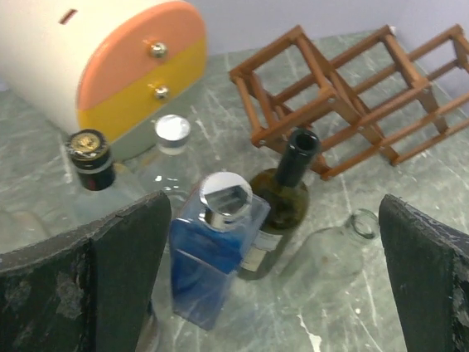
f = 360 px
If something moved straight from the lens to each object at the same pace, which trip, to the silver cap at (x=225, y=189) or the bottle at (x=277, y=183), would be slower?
The bottle
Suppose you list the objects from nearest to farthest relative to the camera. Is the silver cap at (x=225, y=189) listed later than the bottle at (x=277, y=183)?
No
